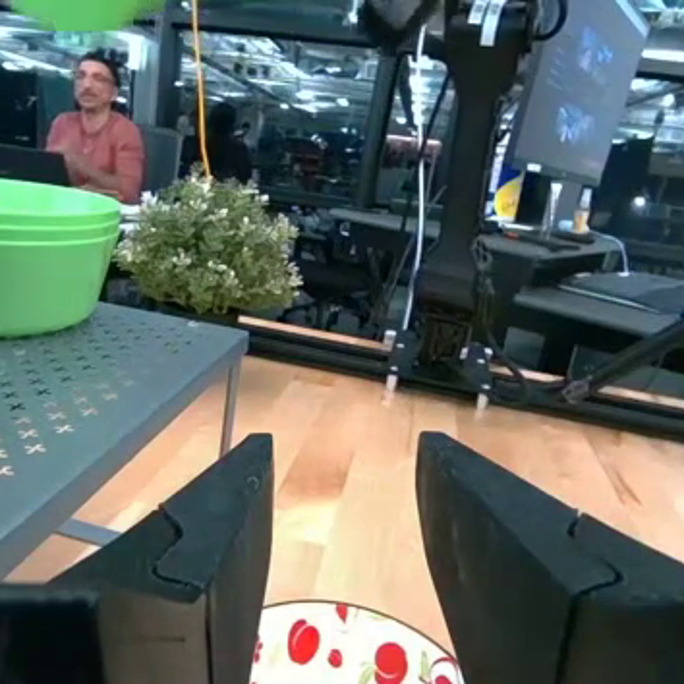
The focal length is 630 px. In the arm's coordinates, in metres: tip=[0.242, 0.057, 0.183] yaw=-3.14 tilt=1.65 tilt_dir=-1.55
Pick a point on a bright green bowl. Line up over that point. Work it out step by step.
Bright green bowl: at (26, 292)
Where the gripper would land: below the image
Gap right in the image: about -0.125 m
Gap up in the image: about 0.180 m
Image right, in the arm's axes = (cos(yaw), sin(yaw)) = (cos(-3.14), sin(-3.14)) = (-1.000, -0.002)
Image up, in the arm's axes = (-sin(yaw), cos(yaw)) = (0.002, -1.000)
Move = gap right * image right + gap up * image up = -0.125 * (-1.000, -0.002) + 0.180 * (0.002, -1.000) = (0.125, -0.180) m
Goal = tip + move = (0.242, 0.057) + (0.125, -0.180) = (0.367, -0.123) m
Distance to move = sqrt(0.125^2 + (-0.180)^2) = 0.219 m
Lined up already (within 0.02 m)? 0.219 >= 0.02, so no
